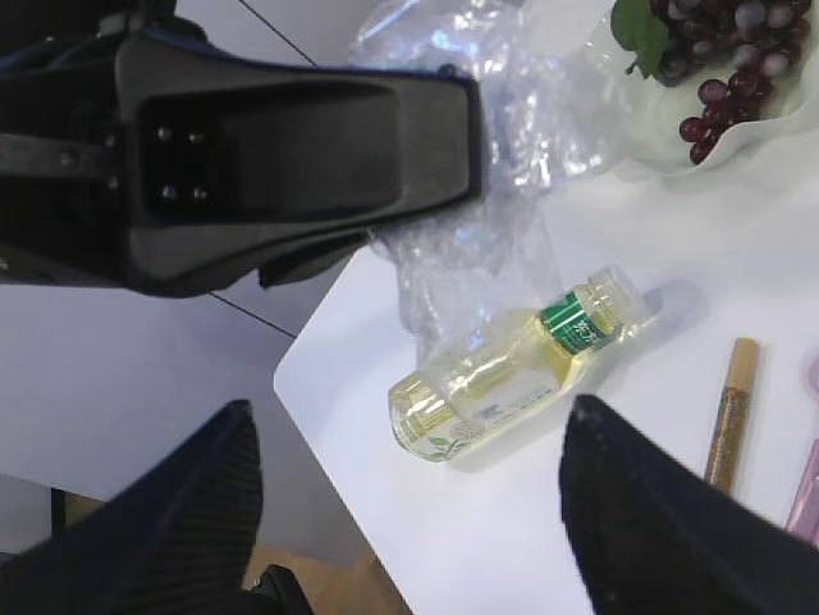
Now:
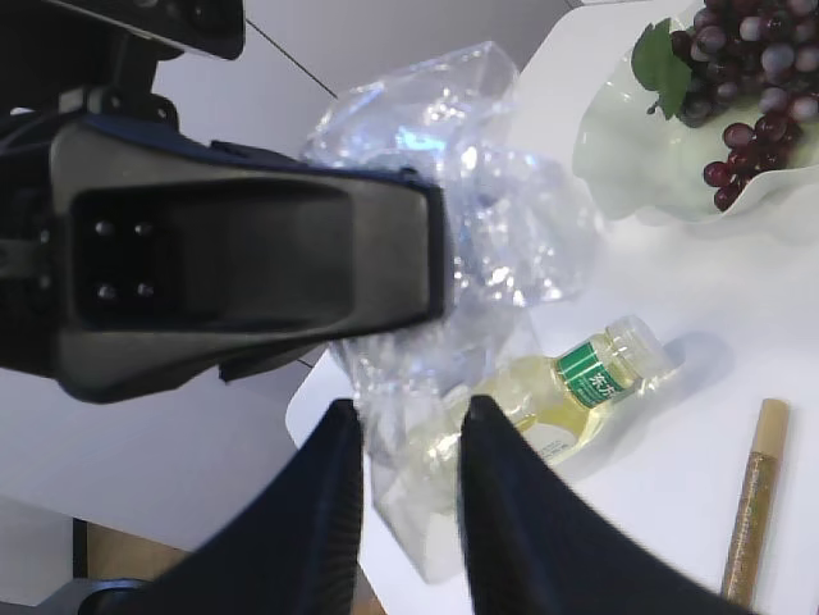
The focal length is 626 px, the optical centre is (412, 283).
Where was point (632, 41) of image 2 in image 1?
[610, 4]
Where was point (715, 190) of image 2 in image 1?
[691, 145]
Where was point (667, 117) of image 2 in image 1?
[644, 76]
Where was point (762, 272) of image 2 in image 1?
[734, 221]
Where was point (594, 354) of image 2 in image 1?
[577, 302]
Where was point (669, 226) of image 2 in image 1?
[647, 181]
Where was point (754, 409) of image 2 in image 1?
[727, 347]
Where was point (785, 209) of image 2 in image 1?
[756, 162]
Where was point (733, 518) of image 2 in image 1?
[708, 449]
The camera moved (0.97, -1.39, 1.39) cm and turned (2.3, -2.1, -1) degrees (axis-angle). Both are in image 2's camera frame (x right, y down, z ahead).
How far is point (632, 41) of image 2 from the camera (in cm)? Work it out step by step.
In image 1: (610, 4)
Lens distortion: small
With the camera's turn undone = (610, 4) rotated by (-2.3, 2.1, 1) degrees = (637, 34)
Disparity in y = 34 - 41 = -7 px, too small to triangulate
Estimated depth: about 64.5 cm
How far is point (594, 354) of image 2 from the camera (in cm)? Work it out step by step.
In image 1: (577, 302)
Lens distortion: small
With the camera's turn undone = (577, 302) rotated by (-2.3, 2.1, 1) degrees = (602, 331)
Disparity in y = 331 - 354 = -23 px
Pixels from centre = 331 - 283 = 48 px
Depth = (focal length * move down - pixels from centre * move ahead) / disparity = (626 * (-1.39) - 48 * 1.39) / (-23) = (-870.14 - 66.72) / (-23) = -936.86 / (-23) = 40.7 cm
